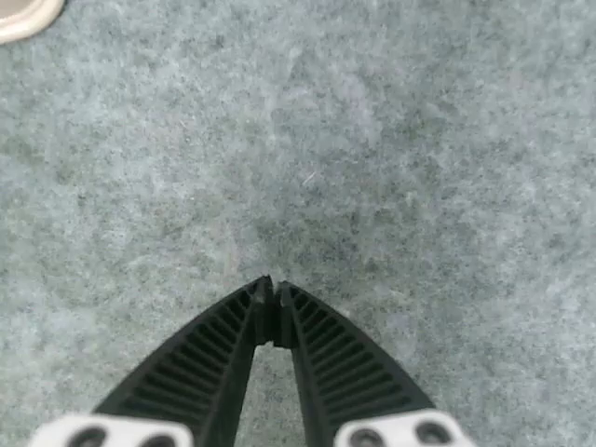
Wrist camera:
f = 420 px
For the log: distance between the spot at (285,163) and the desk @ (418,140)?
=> 0.045 meters
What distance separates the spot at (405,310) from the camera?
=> 0.137 meters
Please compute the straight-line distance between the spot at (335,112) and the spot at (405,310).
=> 0.069 meters
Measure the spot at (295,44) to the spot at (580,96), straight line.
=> 0.096 meters
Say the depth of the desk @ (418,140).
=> 0.138 meters
